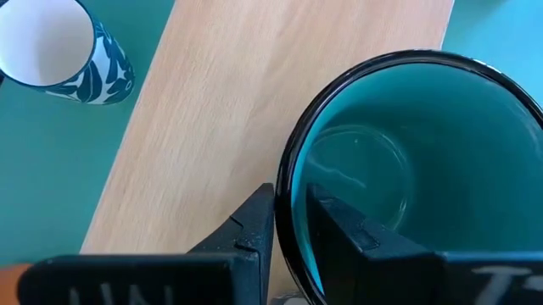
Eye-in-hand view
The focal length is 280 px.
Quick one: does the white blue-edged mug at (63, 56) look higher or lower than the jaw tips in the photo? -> higher
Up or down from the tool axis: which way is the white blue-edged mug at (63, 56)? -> up
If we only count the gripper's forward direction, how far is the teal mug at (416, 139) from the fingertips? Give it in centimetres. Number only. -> 4.8
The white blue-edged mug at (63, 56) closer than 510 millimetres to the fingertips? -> yes
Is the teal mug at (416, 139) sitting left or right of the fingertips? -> right
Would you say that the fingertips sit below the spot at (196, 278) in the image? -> no
